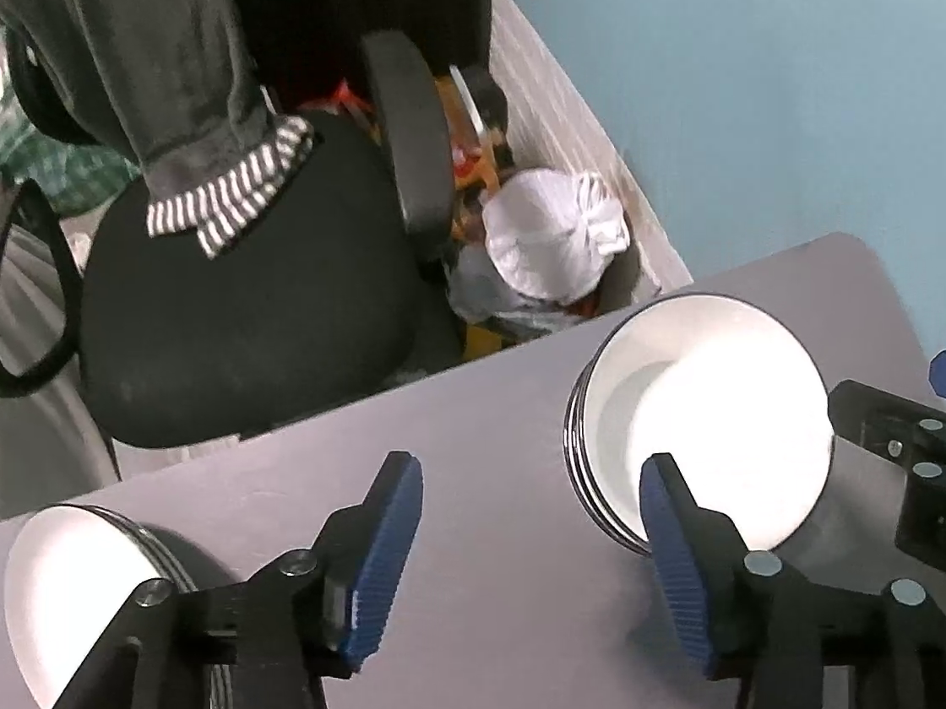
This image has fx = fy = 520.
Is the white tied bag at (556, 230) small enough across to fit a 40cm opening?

Yes

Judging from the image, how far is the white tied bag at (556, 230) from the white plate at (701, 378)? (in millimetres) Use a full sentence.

The actual distance between the white tied bag at (556, 230) and the white plate at (701, 378) is close to 501mm.

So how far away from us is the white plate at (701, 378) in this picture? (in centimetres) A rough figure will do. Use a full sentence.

The distance from the camera to the white plate at (701, 378) is 23cm.

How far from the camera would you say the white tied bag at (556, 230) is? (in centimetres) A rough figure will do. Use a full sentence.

Seen from the camera, the white tied bag at (556, 230) lies at a depth of 70cm.

